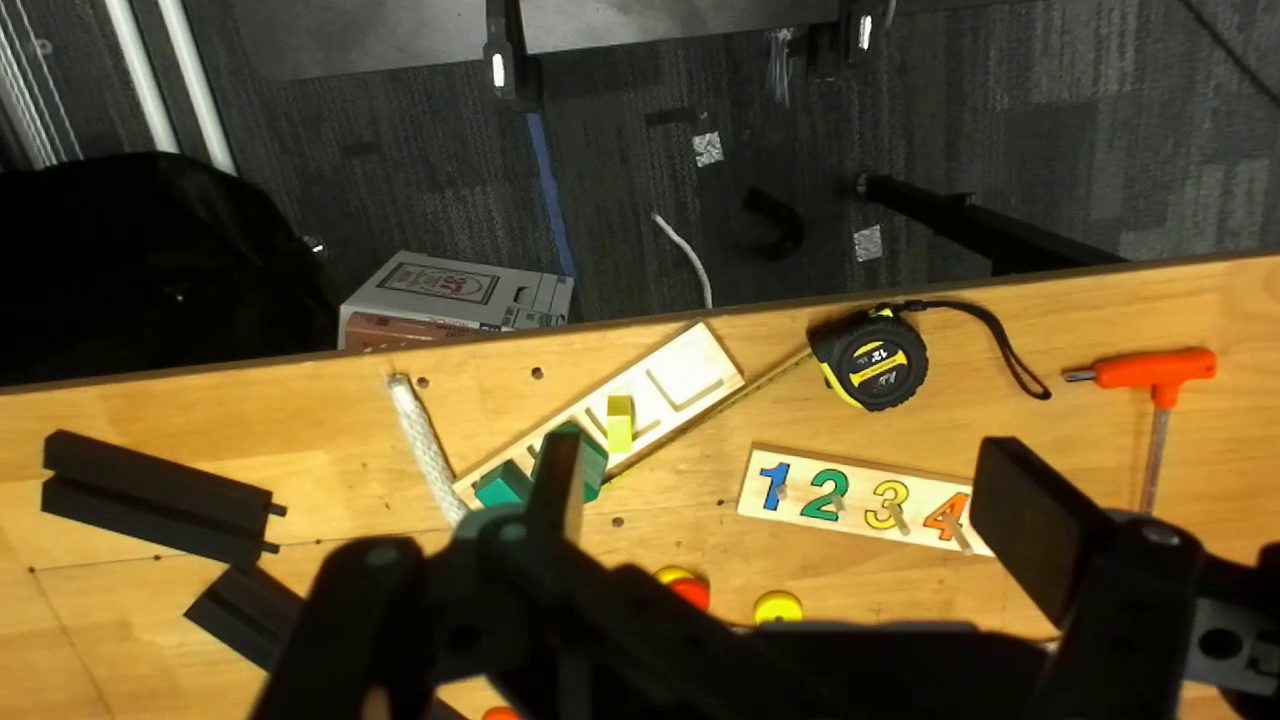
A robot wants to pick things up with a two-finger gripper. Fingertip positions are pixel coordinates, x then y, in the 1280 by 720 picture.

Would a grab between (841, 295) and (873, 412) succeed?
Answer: Yes

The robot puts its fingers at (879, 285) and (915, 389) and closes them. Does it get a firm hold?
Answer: Yes

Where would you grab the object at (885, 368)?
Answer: [[837, 406], [885, 284]]

